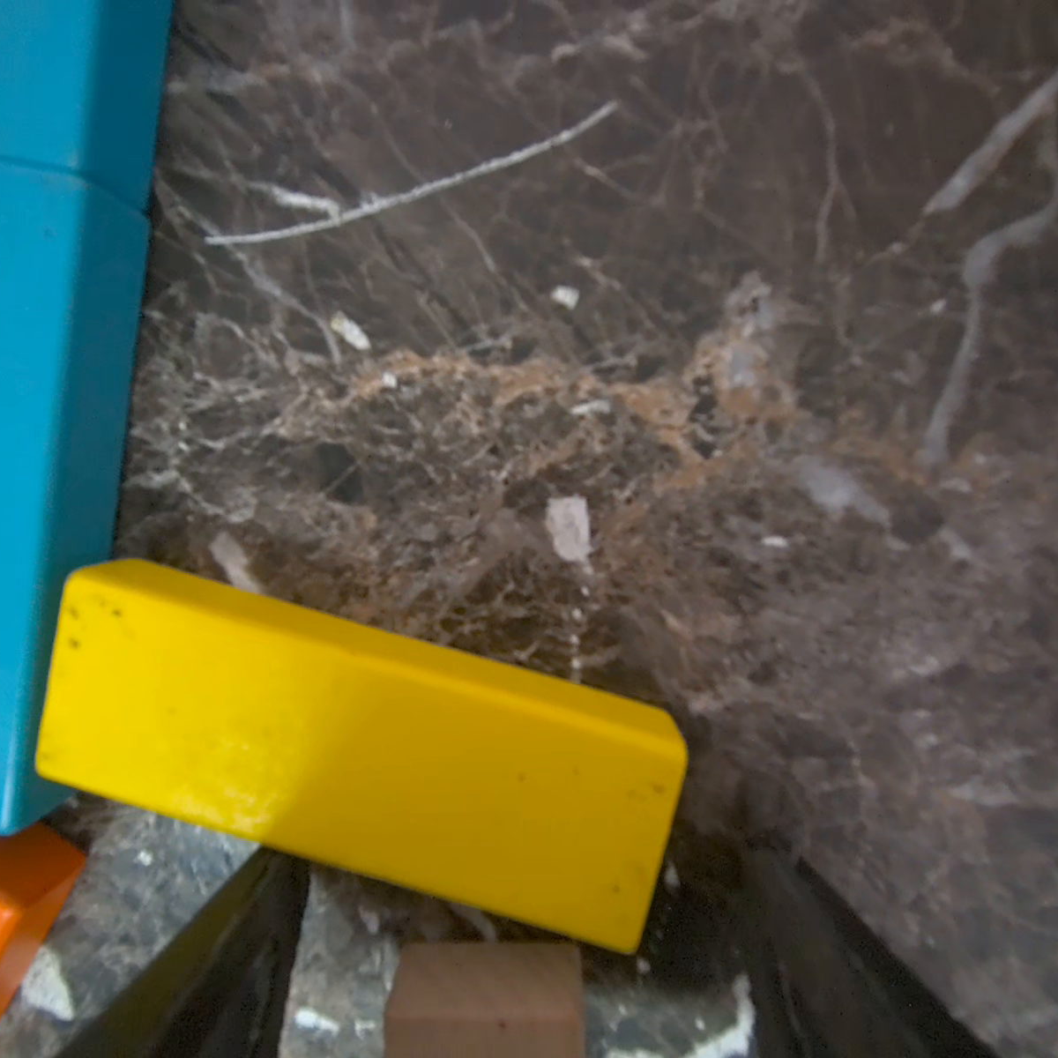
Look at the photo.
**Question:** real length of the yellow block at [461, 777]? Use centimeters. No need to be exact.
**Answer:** 9 cm

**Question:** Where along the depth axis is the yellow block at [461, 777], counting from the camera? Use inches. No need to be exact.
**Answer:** 3 in

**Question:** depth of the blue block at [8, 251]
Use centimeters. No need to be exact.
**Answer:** 8 cm

